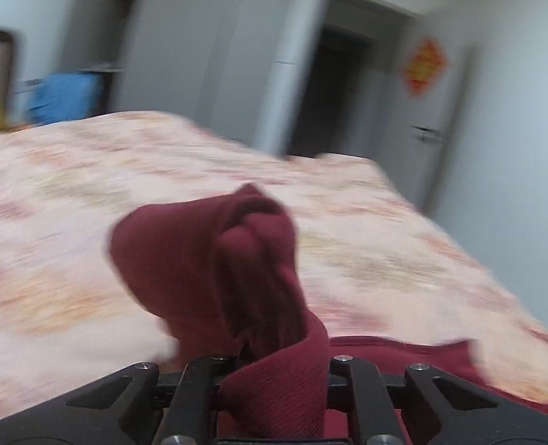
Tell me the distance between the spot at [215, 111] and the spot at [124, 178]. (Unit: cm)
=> 218.9 centimetres
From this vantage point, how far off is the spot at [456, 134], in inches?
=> 93.9 inches
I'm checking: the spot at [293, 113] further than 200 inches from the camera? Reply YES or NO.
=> NO
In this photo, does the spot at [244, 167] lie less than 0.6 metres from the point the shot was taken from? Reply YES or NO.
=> NO
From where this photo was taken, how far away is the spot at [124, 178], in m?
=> 0.742 metres
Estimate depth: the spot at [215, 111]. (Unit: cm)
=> 276.7 centimetres
